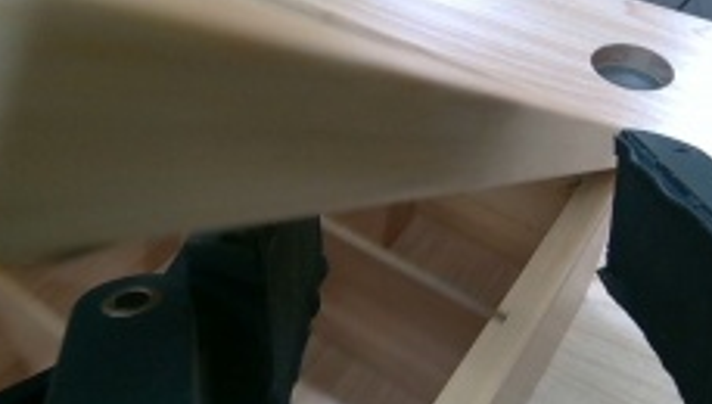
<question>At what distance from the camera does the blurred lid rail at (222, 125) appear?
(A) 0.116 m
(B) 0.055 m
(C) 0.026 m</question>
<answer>B</answer>
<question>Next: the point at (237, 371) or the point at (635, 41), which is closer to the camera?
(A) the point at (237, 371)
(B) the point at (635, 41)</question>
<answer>A</answer>
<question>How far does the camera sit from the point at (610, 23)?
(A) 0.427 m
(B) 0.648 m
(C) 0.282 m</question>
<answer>A</answer>
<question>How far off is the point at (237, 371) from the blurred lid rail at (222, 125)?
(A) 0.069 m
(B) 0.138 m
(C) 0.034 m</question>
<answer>C</answer>
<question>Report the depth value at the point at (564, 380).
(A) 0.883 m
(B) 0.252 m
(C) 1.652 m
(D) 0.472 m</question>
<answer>B</answer>
